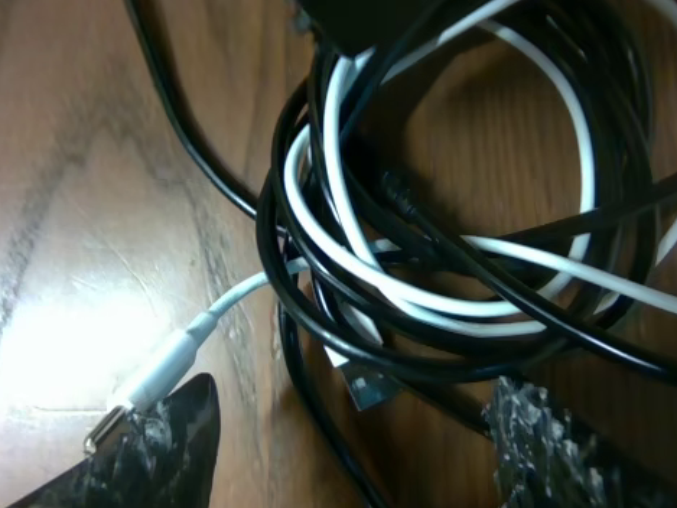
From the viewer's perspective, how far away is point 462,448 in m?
0.114

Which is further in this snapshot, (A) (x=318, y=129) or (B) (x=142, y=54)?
(B) (x=142, y=54)

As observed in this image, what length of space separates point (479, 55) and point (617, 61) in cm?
3.3

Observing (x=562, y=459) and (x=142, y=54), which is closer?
(x=562, y=459)

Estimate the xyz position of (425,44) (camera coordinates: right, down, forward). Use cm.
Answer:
(2.1, -5.1, 11.3)

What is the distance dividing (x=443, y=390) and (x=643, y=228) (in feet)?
0.201

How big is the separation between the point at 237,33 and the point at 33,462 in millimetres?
126

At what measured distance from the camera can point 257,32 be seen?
12.7 centimetres

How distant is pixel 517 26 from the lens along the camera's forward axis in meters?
0.117

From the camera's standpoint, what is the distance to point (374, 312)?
10.1 cm

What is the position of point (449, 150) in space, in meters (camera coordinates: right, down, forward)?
(0.029, -0.027, 0.121)

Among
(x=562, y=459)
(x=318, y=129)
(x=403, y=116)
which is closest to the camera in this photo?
(x=562, y=459)

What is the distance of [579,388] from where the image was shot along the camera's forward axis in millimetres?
113

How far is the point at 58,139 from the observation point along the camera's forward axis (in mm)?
129

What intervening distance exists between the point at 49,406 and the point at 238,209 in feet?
0.234

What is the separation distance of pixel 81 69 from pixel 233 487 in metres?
0.119

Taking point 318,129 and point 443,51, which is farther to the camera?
point 443,51

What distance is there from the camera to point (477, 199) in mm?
119

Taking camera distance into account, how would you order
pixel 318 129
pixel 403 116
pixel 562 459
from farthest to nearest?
pixel 403 116 > pixel 318 129 > pixel 562 459

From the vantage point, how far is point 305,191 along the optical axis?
0.106 m

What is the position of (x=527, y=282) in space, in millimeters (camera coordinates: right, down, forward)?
(44, 6, 107)

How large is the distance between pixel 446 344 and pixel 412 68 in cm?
7.3

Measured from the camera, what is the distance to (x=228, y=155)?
0.125 meters
